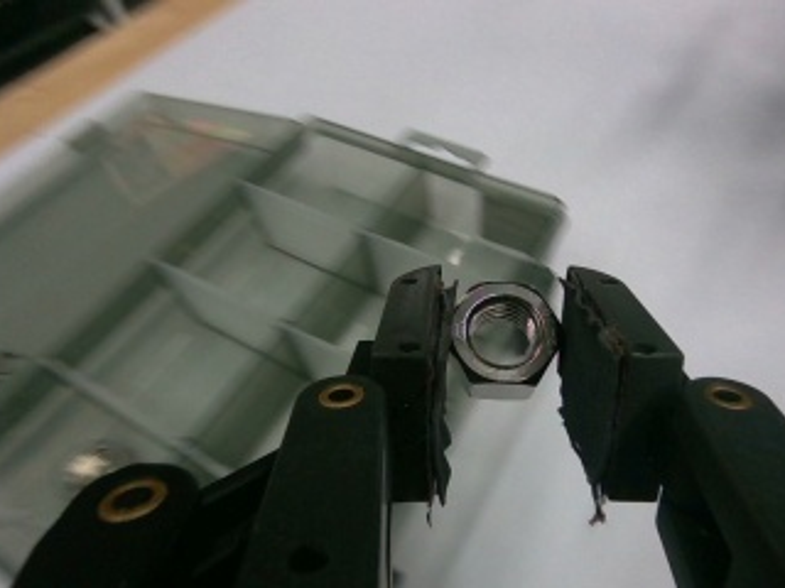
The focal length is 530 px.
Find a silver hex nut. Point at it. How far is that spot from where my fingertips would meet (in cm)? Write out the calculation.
Where the fingertips would meet: pixel (499, 329), depth ≈ 11.4 cm
Silver hex nut: pixel (506, 324), depth ≈ 9.2 cm
Forward = object depth − fingertip depth = 9.2 − 11.4 = -2.2 cm
Right of the fingertips ≈ -0.1 cm
Down from the fingertips ≈ -0.2 cm
Distance = √(forward² + right² + down²) = √((-2.2)² + (-0.1)² + (-0.2)²) = 2.2 cm
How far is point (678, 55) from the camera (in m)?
0.34
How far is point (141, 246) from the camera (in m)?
0.26
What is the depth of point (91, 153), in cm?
29.6
